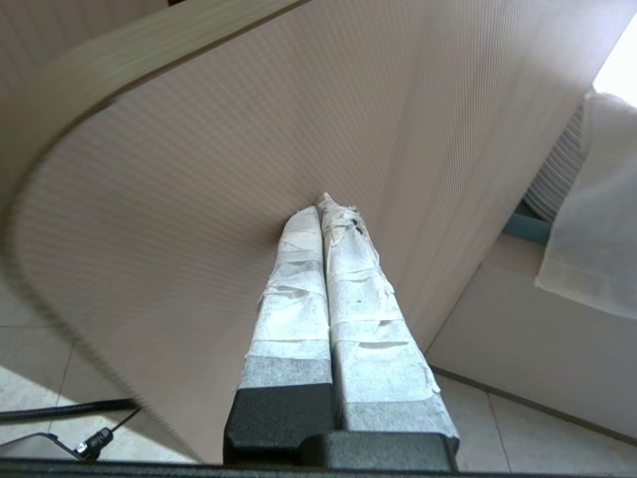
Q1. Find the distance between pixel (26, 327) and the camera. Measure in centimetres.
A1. 95.8 centimetres.

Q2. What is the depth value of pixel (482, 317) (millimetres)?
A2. 706 millimetres or so.

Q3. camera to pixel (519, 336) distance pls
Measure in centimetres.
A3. Looks like 71.0 centimetres.

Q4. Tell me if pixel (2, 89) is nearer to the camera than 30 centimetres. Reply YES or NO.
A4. NO.

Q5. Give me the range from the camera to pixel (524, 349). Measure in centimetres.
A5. About 73.2 centimetres.

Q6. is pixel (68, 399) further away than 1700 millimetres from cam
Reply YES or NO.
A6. NO.

